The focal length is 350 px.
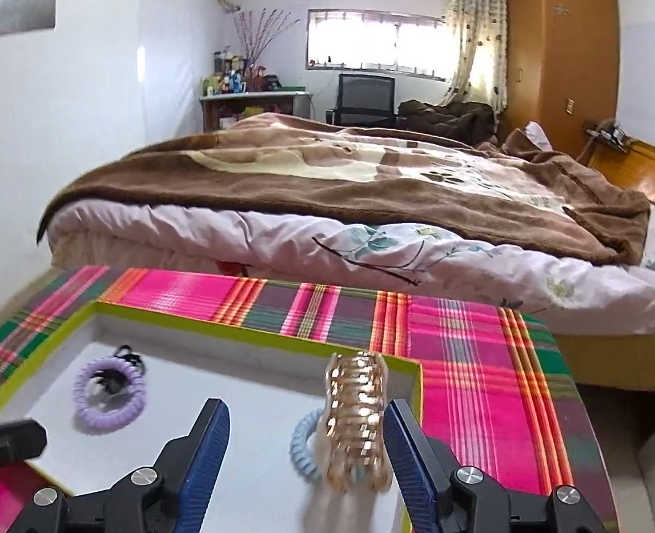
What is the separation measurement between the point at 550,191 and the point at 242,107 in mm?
2171

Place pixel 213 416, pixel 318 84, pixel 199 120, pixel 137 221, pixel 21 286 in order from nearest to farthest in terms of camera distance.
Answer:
pixel 213 416 < pixel 137 221 < pixel 21 286 < pixel 199 120 < pixel 318 84

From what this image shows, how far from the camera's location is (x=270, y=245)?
61.2cm

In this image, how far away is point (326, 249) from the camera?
597 mm

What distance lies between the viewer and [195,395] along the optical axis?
0.725 feet

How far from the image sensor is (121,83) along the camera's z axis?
1496 millimetres

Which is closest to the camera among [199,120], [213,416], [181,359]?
[213,416]

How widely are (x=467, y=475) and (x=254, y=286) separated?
0.305 m

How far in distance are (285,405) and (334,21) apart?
9.734 feet

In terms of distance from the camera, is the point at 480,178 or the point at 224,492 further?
the point at 480,178

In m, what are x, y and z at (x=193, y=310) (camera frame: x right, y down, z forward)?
(-0.126, 0.039, 0.311)

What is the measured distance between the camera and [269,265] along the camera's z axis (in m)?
0.614

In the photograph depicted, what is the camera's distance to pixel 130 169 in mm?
774

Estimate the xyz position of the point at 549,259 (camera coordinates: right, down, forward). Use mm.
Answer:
(443, -30, 605)

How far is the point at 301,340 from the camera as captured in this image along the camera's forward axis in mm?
233

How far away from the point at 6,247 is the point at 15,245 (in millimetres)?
48

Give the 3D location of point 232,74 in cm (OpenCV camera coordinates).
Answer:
(-70.1, -153.1, 238.7)

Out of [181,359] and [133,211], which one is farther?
[133,211]

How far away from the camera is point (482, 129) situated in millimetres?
2212

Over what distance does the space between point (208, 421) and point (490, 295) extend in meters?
0.564

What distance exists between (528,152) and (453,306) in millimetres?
1700

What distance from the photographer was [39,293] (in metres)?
0.328

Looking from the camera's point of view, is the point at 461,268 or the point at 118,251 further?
the point at 118,251
